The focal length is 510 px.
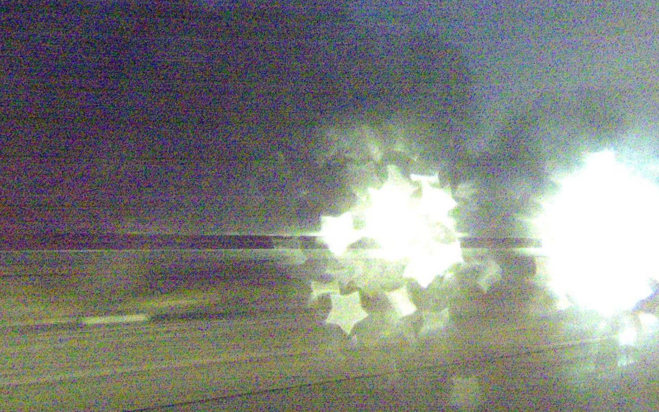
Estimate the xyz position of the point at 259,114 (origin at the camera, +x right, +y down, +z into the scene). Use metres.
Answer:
(-4.56, -5.87, 35.24)

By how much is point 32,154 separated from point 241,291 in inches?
950

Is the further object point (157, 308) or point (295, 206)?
point (295, 206)

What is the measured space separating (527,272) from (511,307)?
4494mm

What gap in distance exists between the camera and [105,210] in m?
29.7

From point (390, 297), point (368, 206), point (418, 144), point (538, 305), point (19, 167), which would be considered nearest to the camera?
point (538, 305)

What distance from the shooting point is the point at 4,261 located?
8483mm

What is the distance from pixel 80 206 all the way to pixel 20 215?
2.63 meters

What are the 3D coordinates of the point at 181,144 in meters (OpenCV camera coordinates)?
(-9.66, -3.91, 35.40)

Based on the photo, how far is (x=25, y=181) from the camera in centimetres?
2745

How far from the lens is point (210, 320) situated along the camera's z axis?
8773 millimetres

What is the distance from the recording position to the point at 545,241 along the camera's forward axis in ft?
52.0

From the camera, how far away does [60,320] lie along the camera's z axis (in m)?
8.19

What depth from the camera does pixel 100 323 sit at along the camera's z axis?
8.30 m

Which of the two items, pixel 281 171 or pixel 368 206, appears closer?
pixel 281 171

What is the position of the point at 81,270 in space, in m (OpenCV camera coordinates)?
(-4.06, 1.05, 8.96)

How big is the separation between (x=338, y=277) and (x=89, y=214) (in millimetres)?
22143

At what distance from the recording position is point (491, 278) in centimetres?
1227

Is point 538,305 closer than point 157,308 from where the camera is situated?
No

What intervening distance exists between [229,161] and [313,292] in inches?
1195

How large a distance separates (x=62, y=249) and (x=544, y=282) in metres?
10.9

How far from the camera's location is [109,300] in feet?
28.6

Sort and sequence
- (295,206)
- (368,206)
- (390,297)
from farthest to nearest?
(368,206), (295,206), (390,297)
